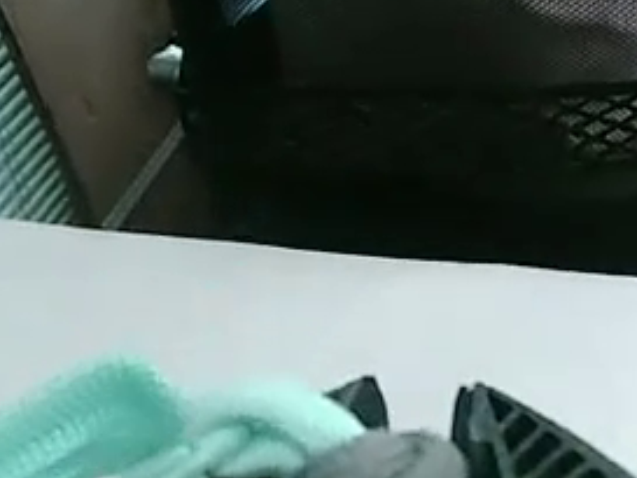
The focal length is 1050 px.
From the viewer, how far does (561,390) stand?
420 millimetres

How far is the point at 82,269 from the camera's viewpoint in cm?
52.4

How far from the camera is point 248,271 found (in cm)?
50.9

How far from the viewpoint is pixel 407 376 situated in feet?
1.437
